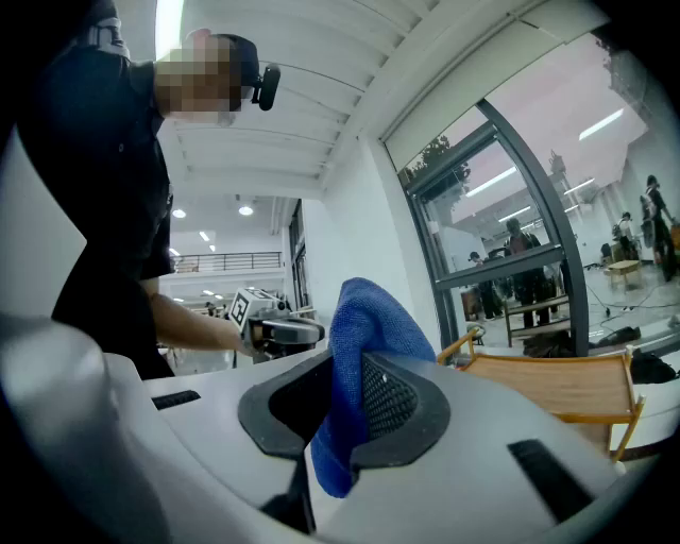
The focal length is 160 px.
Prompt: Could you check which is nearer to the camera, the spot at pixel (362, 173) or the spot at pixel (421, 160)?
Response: the spot at pixel (421, 160)

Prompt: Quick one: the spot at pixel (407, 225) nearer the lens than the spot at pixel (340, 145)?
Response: yes

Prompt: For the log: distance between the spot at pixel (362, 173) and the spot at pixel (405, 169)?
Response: around 0.40 meters

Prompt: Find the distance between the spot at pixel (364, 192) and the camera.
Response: around 1.42 meters

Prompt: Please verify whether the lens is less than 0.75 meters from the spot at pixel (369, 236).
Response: no

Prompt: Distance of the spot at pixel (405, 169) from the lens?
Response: around 1.26 meters

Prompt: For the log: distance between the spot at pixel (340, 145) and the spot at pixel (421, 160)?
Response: around 1.03 meters

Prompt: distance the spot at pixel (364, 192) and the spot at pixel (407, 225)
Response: around 0.54 meters

